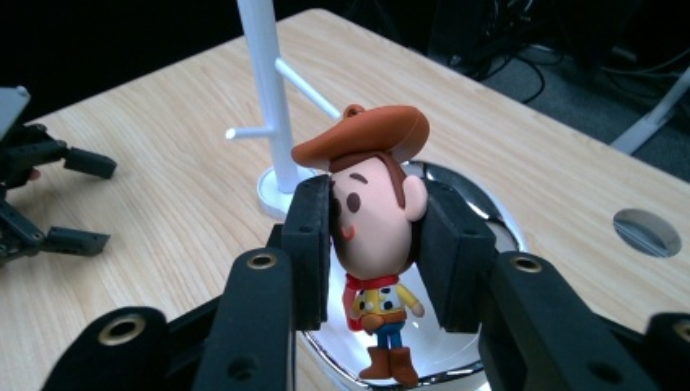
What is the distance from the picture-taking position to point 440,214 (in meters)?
0.086

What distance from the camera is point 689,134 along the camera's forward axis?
49.71 inches

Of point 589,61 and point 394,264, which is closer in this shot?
point 394,264

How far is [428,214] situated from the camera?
93 millimetres

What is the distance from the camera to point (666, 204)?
313mm

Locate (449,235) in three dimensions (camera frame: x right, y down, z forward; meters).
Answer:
(0.024, 0.009, 0.079)

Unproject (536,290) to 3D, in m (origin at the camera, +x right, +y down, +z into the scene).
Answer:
(0.035, 0.017, 0.063)

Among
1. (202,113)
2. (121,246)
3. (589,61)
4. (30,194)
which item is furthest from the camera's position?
(589,61)

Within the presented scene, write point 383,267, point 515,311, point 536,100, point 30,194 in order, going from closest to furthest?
point 515,311 < point 383,267 < point 30,194 < point 536,100

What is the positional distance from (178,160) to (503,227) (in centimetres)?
32.6

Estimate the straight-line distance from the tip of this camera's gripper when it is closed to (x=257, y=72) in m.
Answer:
0.160

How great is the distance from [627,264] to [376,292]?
28.4 centimetres

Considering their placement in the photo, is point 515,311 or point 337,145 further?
point 337,145

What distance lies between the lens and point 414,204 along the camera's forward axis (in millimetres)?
95

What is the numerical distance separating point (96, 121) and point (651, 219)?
586mm

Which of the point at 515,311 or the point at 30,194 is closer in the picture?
the point at 515,311

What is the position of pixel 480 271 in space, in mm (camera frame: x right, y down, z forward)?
(30, 16, 77)

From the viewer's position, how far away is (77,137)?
1.313ft

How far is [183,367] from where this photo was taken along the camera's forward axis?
0.061 metres

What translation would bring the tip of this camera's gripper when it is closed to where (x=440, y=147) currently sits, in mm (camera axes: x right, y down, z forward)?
(92, -59, 257)

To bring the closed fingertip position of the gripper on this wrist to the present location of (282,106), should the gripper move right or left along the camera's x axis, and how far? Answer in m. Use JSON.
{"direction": "left", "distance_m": 0.053}

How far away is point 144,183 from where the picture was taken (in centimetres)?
35.1

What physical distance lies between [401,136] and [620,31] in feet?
4.737

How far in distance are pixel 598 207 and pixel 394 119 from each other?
1.001ft

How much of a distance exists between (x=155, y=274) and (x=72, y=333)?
66 mm

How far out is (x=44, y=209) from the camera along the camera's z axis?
13.10 inches

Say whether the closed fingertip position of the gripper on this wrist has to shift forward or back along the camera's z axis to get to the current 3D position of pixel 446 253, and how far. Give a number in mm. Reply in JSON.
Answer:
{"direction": "back", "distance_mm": 32}
